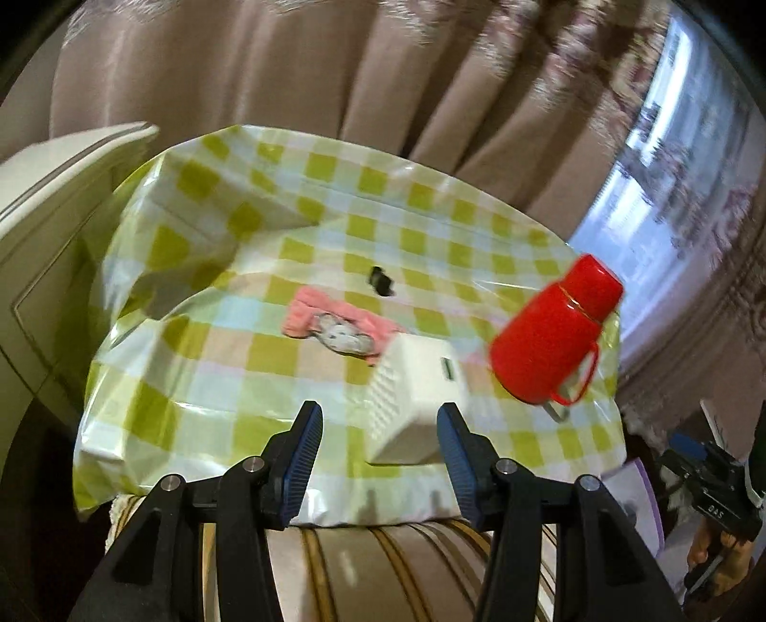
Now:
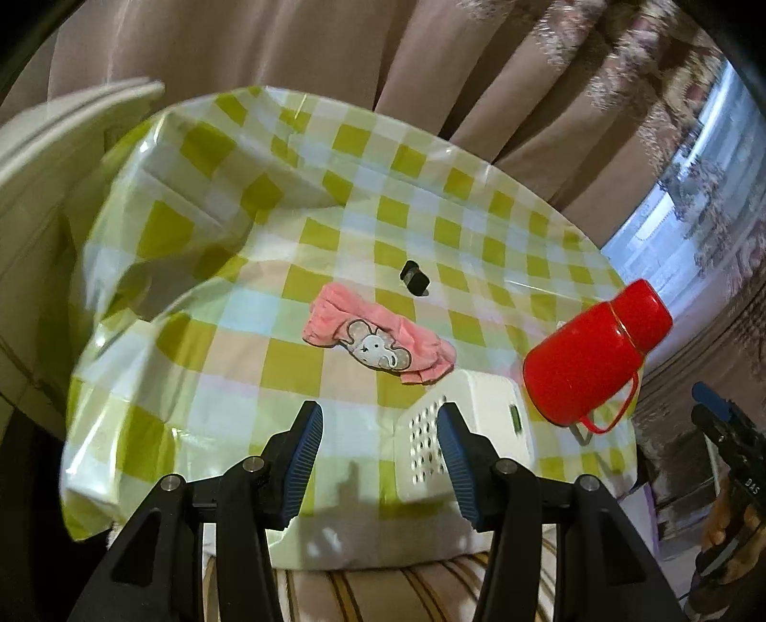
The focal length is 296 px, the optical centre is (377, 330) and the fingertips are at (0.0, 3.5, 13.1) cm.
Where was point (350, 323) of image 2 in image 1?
[320, 316]
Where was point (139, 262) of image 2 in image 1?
[147, 272]
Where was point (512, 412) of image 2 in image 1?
[442, 362]
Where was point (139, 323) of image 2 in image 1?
[148, 321]
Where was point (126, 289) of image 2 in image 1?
[137, 294]
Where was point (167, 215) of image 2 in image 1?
[169, 235]
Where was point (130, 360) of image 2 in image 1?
[141, 348]
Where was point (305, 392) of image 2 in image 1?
[283, 373]
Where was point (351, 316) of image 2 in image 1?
[320, 311]
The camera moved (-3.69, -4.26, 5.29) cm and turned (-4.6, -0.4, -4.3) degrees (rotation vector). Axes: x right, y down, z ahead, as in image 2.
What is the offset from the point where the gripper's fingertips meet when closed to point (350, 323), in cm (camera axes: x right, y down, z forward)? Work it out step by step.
Match in image 1: (320, 316)
Lens distortion: small
Without the rotation = (320, 316) rotated by (4.6, 0.4, 4.3) degrees = (324, 288)
Disparity in y = 288 - 323 = -35 px
Pixels from centre = 288 - 330 = -42 px
Depth = (focal length · move down - pixels from centre · move ahead) / disparity = (296 · (-4.26) - (-42) · 5.29) / (-35) = (-1260.96 - (-222.18)) / (-35) = -1038.78 / (-35) = 29.7 cm
Right of the camera = (x - centre x) · depth / focal length = (350 - 377) · 29.7 / 296 = -2.7 cm
Down from the camera = (y - centre y) · depth / focal length = (323 - 330) · 29.7 / 296 = -0.7 cm
Offset = (right, down, depth) - fingertips = (-2.7, -0.7, 29.7) - (0.0, 3.5, 13.1) = (-2.7, -4.2, 16.6) cm
If I closed now, would that point be between the fingertips? no
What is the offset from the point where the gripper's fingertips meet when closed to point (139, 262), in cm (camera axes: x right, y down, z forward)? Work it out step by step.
Match in image 1: (147, 272)
Lens distortion: too large to triangulate
Depth by eye ≈ 18.4 cm
Right of the camera ≈ -20.1 cm
Down from the camera ≈ -5.7 cm
Offset = (right, down, depth) - fingertips = (-20.1, -5.7, 18.4) - (0.0, 3.5, 13.1) = (-20.1, -9.2, 5.3) cm
If I closed now, would that point be between the fingertips? no
